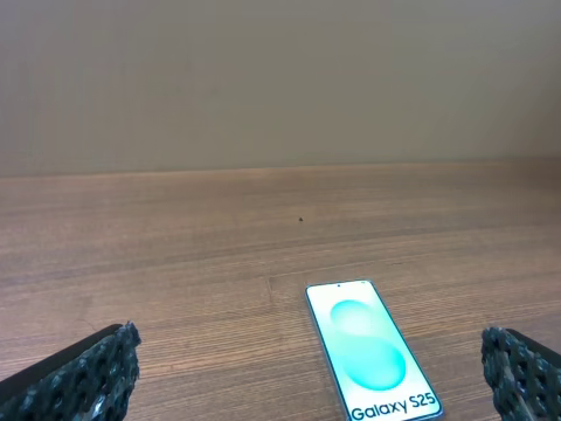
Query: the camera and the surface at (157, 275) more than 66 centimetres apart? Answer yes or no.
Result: no
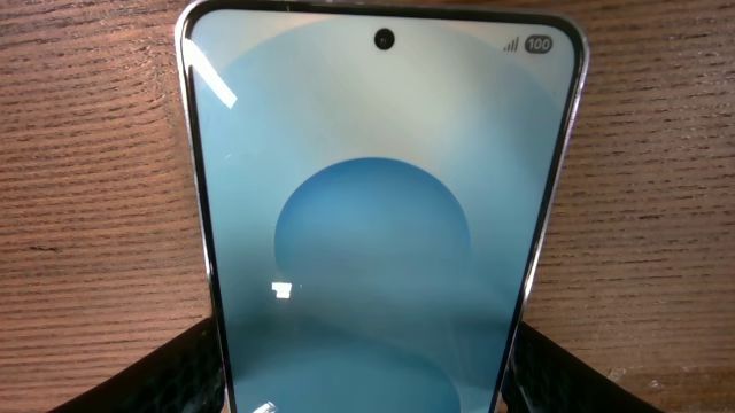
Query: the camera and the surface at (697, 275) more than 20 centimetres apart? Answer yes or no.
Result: no
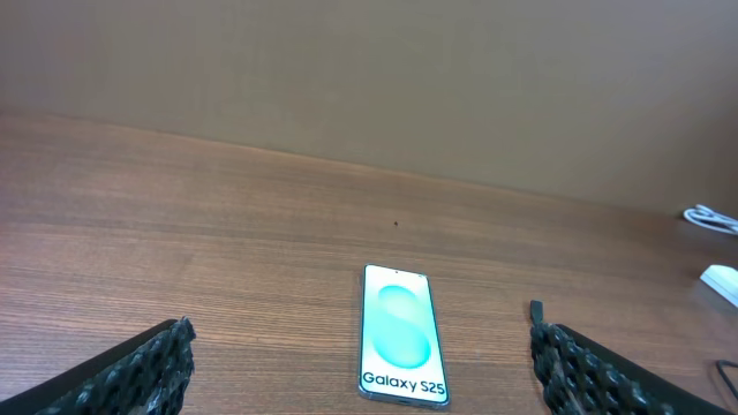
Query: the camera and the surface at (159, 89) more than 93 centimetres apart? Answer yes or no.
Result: no
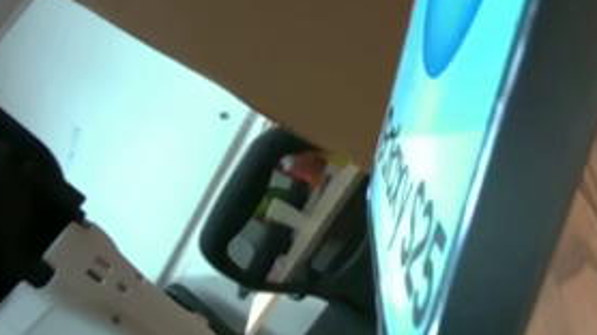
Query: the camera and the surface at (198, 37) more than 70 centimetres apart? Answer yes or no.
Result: yes
